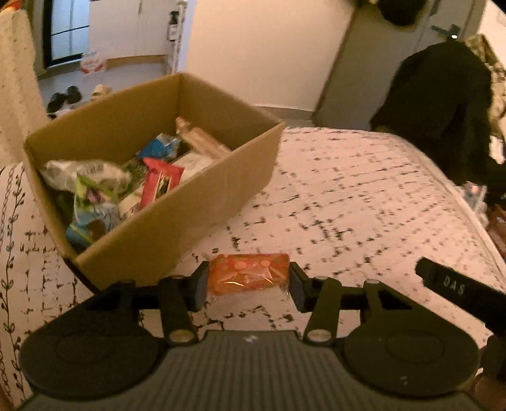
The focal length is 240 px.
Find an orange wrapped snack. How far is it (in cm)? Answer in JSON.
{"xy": [249, 273], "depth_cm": 13.2}
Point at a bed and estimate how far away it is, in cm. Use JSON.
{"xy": [364, 196], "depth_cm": 31.4}
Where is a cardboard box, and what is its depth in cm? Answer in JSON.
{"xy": [177, 221], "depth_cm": 14.7}
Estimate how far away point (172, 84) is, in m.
0.242
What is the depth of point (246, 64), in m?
1.111
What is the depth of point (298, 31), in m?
1.026
